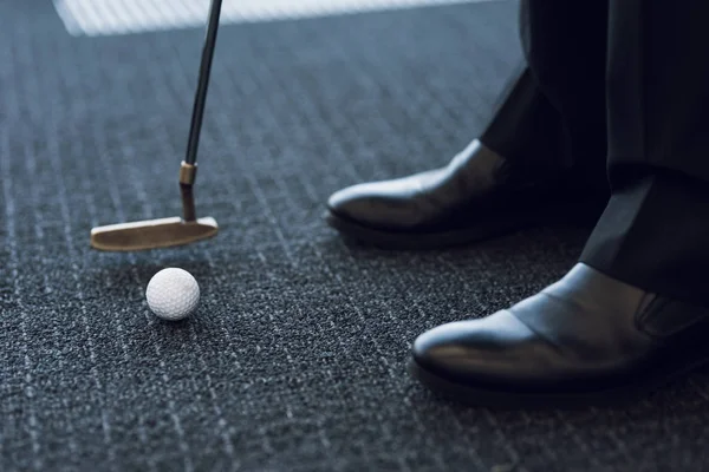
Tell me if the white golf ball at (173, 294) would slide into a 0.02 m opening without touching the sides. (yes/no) no
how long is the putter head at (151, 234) around 0.11 m
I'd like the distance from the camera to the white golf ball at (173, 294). around 1.27 m
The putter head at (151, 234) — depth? around 1.40 m
